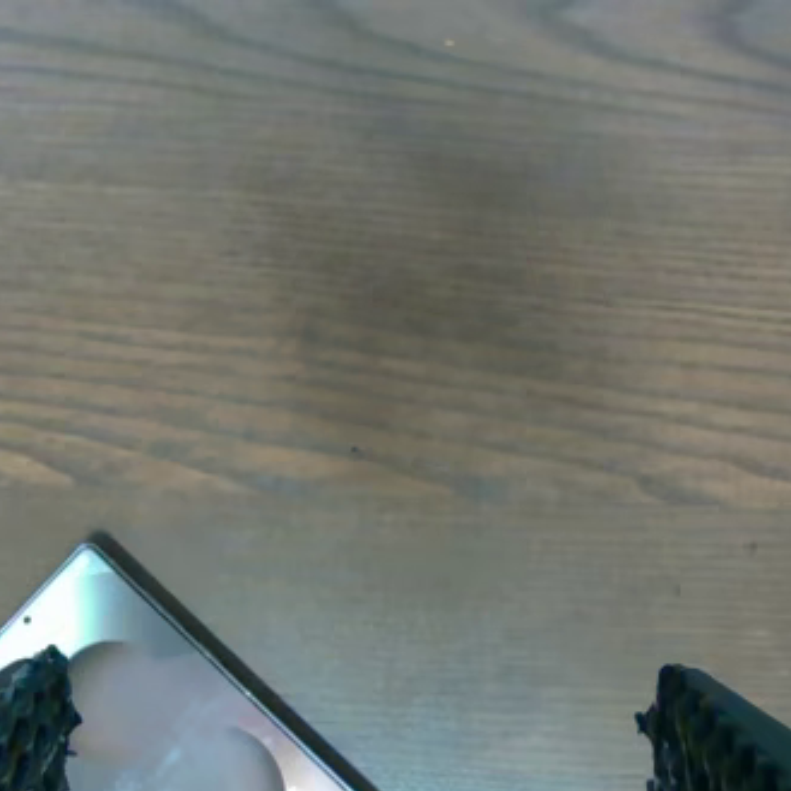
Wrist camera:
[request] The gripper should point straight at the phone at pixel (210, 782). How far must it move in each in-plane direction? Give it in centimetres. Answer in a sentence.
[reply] To face the phone at pixel (210, 782) head-on, the hand should translate 6.4 cm left and 17.7 cm down.
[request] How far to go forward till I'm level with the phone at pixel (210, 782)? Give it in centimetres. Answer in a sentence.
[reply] The approach-axis offset between the TCP and the phone at pixel (210, 782) is 13.7 cm.
